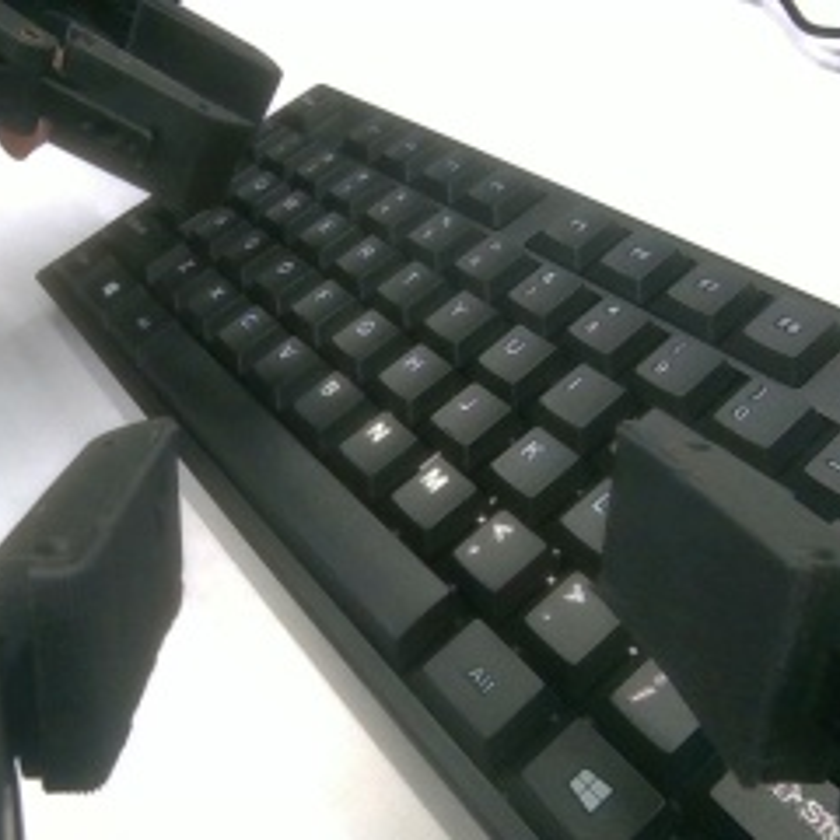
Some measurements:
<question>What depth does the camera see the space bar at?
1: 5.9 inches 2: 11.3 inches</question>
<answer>1</answer>
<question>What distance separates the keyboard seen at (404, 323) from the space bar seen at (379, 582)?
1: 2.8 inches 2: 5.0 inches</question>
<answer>1</answer>
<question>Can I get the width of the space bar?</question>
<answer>0.7 inches</answer>
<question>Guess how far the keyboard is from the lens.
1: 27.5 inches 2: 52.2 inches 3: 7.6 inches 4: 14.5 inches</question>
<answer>3</answer>
